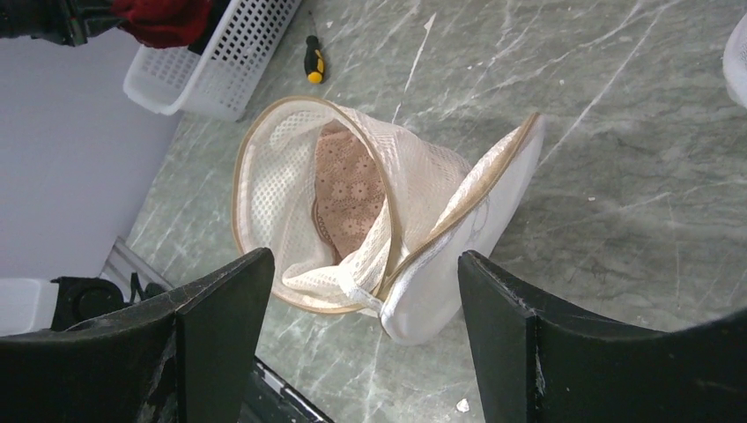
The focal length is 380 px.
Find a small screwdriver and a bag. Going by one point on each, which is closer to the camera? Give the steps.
Small screwdriver: pixel (312, 61), depth ≈ 49.7 cm
Bag: pixel (452, 202), depth ≈ 18.4 cm
Compare the depths: 18.4 < 49.7
Answer: bag
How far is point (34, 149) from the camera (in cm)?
59.7
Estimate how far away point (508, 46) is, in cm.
36.2
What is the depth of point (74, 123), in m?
0.626
